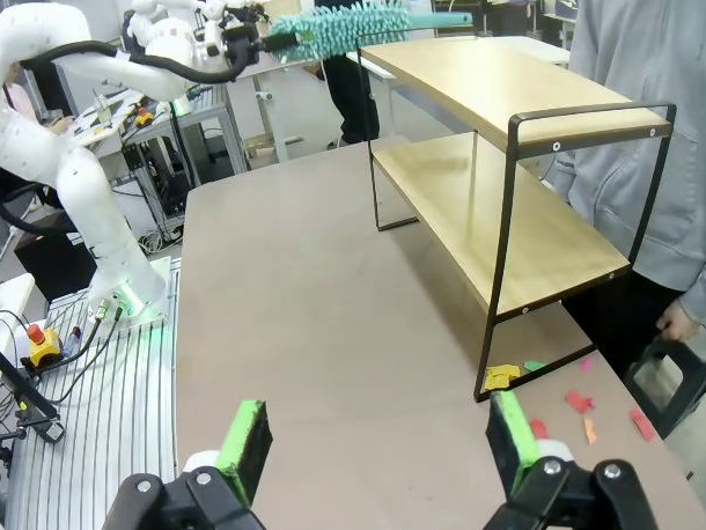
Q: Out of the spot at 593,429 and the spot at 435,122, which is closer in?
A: spot at 593,429
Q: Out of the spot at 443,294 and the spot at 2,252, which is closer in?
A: spot at 443,294
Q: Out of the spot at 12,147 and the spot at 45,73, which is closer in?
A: spot at 12,147
